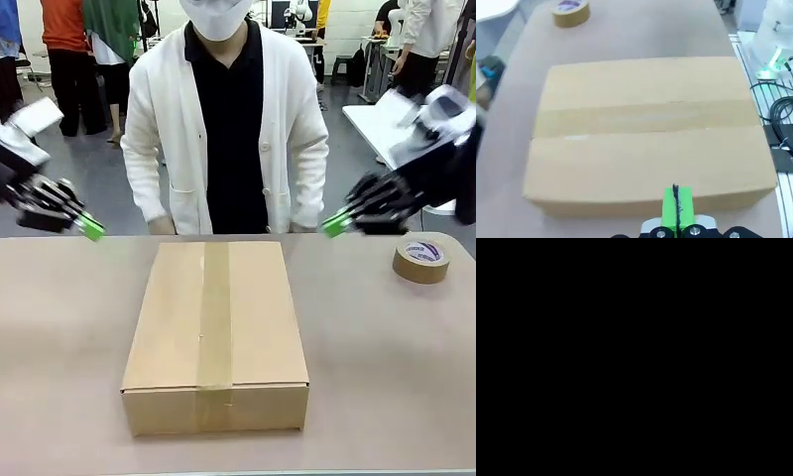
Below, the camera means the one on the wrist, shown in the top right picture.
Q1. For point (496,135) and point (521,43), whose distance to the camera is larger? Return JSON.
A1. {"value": "point (521,43)"}

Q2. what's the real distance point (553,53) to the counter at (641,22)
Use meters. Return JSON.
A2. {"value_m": 0.254}

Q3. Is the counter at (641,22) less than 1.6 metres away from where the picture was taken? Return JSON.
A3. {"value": true}

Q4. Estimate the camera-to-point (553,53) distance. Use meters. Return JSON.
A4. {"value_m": 0.621}

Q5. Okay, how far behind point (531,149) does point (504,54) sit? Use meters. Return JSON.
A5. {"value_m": 1.648}

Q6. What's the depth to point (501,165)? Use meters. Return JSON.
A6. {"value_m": 0.451}

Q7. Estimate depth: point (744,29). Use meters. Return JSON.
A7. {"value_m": 1.928}

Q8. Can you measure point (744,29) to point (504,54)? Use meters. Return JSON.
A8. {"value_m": 2.105}

